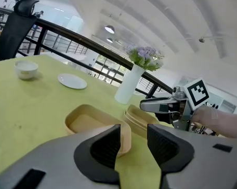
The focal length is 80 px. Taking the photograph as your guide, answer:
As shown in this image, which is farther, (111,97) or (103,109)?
(111,97)

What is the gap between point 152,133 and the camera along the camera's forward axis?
0.300 ft

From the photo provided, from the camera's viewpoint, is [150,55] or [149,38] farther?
[149,38]

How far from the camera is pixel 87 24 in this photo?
3657 millimetres

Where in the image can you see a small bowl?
[25, 69]

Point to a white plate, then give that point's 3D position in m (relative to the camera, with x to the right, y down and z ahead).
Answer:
(72, 81), at (-0.242, -0.062, 0.386)

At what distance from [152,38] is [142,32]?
71.0 cm

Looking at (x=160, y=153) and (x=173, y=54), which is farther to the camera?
(x=173, y=54)

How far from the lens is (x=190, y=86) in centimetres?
13.9

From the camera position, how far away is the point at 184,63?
3245 millimetres

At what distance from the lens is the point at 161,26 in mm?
2443

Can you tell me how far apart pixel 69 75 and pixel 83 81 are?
8.3cm

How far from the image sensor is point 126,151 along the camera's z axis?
6.26 inches

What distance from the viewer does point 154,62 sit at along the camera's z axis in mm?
342

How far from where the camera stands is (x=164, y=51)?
412.1 cm

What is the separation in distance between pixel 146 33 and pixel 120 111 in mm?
4958

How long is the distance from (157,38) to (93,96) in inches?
196.25

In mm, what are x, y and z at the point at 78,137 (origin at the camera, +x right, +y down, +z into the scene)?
(-43, 44, 76)

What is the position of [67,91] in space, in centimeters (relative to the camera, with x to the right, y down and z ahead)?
(-21.6, -0.9, 31.3)
